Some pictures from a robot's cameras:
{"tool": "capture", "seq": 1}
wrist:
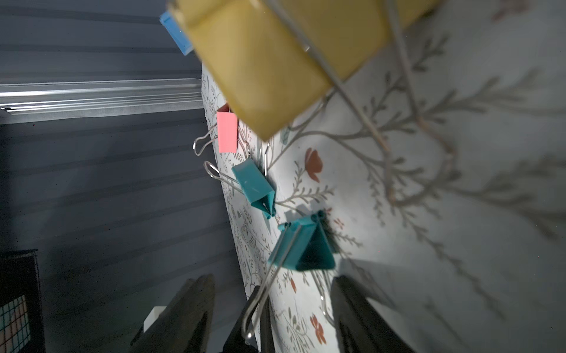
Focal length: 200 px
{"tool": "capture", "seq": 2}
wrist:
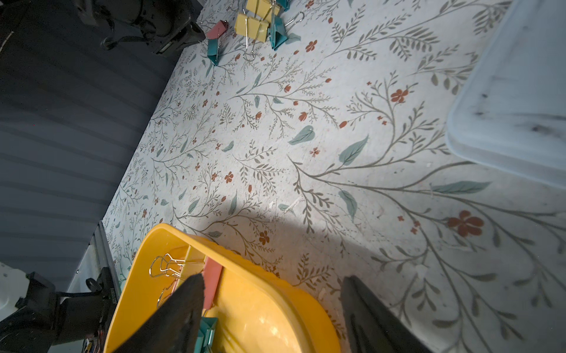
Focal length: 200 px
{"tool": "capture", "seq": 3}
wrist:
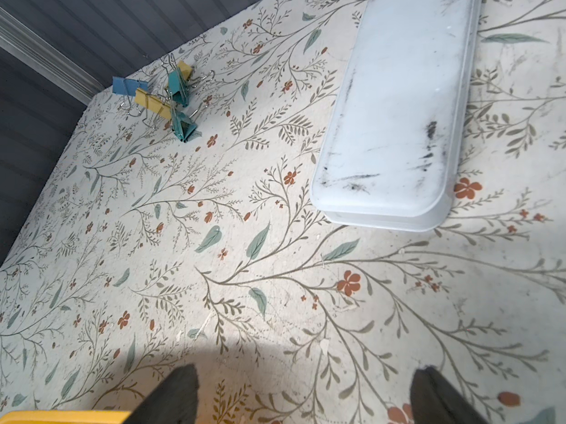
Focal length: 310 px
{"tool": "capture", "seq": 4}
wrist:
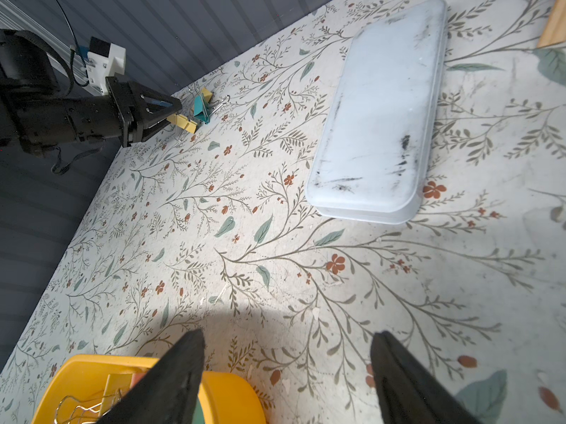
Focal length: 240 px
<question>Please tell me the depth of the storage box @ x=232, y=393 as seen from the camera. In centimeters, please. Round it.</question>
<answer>around 16 centimeters</answer>
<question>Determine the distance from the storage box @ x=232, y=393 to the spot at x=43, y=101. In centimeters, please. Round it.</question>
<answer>around 41 centimeters</answer>
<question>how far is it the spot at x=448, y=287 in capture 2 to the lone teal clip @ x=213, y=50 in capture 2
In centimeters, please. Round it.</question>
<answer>around 49 centimeters</answer>
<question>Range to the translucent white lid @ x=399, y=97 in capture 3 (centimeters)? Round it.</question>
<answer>around 19 centimeters</answer>
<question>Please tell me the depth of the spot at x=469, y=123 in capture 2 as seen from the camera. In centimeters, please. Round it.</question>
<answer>around 12 centimeters</answer>
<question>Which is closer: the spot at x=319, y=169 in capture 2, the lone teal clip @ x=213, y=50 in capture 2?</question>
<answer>the spot at x=319, y=169 in capture 2</answer>
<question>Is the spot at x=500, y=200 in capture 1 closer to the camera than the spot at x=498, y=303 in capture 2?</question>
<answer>yes</answer>
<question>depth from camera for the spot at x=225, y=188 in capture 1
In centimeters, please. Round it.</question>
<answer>around 37 centimeters</answer>
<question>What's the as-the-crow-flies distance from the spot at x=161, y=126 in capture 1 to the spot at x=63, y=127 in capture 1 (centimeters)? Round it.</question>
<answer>around 16 centimeters</answer>
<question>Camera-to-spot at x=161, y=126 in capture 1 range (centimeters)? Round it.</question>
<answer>around 43 centimeters</answer>
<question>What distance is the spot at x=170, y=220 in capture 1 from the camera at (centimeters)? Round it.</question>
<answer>around 40 centimeters</answer>
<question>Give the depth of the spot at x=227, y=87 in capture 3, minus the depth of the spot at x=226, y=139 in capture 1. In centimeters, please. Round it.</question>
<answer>20 centimeters</answer>
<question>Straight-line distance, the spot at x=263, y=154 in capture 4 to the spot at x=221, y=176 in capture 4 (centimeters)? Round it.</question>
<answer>around 8 centimeters</answer>
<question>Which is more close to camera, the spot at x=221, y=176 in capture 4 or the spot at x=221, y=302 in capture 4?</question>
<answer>the spot at x=221, y=302 in capture 4</answer>
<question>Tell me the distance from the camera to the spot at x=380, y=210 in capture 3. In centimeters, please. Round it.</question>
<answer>around 17 centimeters</answer>
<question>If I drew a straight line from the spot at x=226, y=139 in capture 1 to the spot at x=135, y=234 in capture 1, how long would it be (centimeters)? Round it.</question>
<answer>around 30 centimeters</answer>
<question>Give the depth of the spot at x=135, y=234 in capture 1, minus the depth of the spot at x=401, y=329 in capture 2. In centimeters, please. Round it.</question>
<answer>31 centimeters</answer>
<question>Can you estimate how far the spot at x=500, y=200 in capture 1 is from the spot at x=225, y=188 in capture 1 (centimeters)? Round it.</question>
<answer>around 36 centimeters</answer>
